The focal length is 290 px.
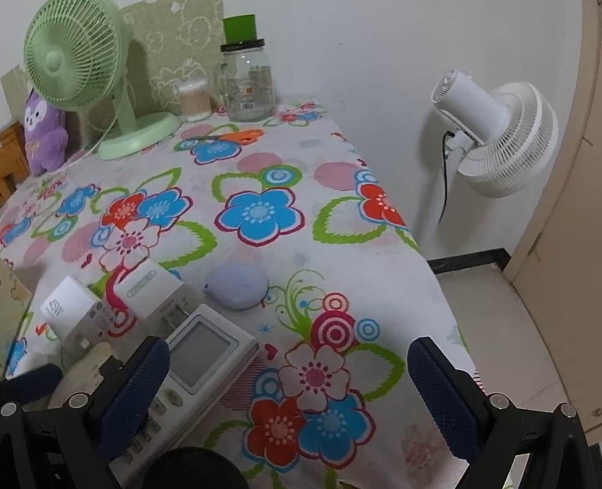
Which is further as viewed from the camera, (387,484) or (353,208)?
(353,208)

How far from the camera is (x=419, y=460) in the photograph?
4.33 inches

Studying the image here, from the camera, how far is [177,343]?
0.148 m

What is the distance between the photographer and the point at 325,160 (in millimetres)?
331

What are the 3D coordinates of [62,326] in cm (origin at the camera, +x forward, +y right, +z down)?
(14.4, -16.5, 5.5)

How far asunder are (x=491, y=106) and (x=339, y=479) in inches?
24.25

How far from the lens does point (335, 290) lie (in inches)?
7.67

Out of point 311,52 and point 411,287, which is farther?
point 311,52

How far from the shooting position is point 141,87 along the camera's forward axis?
0.477 meters

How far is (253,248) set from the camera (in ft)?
0.745

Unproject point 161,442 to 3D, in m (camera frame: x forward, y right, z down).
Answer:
(0.105, -0.068, 0.098)

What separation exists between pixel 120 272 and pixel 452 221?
0.973 metres

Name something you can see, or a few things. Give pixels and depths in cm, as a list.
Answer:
- flowered tablecloth [272, 180]: 30.1 cm

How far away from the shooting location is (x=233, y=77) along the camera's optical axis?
397 mm

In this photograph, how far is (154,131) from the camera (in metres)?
0.429

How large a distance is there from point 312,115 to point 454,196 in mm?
608

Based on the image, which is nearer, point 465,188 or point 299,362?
point 299,362

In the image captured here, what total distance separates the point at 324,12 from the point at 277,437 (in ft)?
2.137
